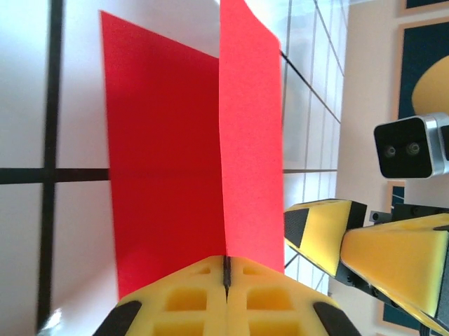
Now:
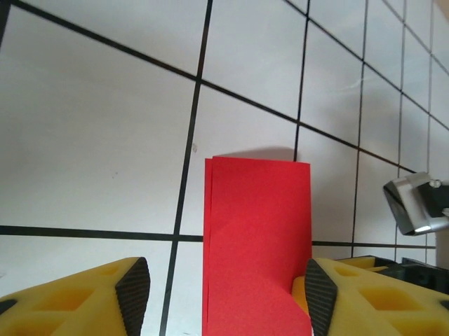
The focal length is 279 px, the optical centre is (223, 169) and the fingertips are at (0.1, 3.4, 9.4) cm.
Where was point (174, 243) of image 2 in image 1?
[47, 185]
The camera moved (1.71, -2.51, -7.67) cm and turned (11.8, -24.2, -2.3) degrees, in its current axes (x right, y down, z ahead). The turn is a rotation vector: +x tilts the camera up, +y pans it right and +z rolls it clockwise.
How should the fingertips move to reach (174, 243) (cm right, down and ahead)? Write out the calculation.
In image 1: (47, 185)
Lens distortion: small
With the camera's turn undone = (47, 185) rotated by (-11.8, 24.2, 2.3) degrees = (180, 234)
Shift in y = 234 − 243 = -9 px, too small to triangulate
Depth ≈ 16.4 cm
Right of the camera = (x − centre x) × depth ÷ focal length = (174 − 223) × 16.4 ÷ 279 = -2.9 cm
Down from the camera = (y − centre y) × depth ÷ focal length = (243 − 169) × 16.4 ÷ 279 = 4.3 cm
From the fingertips = (right, down, depth) − fingertips = (-2.9, 4.3, 16.4) − (0.1, 3.4, 9.4) = (-3.0, 0.9, 7.0) cm
Between the fingers? no
